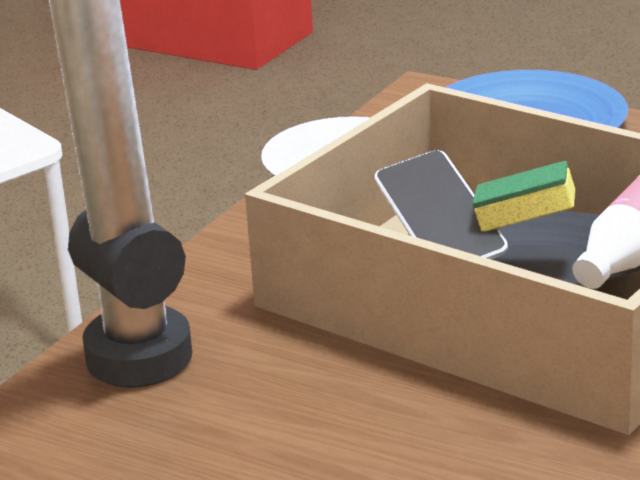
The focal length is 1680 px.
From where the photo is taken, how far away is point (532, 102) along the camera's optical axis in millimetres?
1989

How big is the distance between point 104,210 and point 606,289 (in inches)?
19.27

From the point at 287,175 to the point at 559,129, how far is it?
0.932 feet

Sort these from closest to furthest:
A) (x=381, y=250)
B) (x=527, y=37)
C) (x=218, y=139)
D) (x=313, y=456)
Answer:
(x=313, y=456) < (x=381, y=250) < (x=218, y=139) < (x=527, y=37)

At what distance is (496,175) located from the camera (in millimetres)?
1740

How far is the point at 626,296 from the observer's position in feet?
5.19

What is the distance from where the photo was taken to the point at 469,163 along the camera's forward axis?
175.6 centimetres

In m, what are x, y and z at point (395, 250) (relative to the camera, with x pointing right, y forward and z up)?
(0.066, 1.467, -0.009)

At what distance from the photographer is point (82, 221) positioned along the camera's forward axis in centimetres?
148.1

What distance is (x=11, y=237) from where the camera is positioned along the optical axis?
3.72 m

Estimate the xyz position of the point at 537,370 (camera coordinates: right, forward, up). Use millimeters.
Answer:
(184, 1423, -110)

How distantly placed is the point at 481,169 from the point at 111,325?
1.511 feet

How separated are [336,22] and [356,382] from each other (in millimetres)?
3378

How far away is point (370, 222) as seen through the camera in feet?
5.64

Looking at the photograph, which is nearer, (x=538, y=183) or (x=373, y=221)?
(x=538, y=183)

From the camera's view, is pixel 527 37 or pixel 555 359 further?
pixel 527 37

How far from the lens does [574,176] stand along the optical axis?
167.9 cm

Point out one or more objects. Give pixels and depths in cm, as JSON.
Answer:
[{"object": "phone", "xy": [437, 205], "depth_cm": 157.0}]
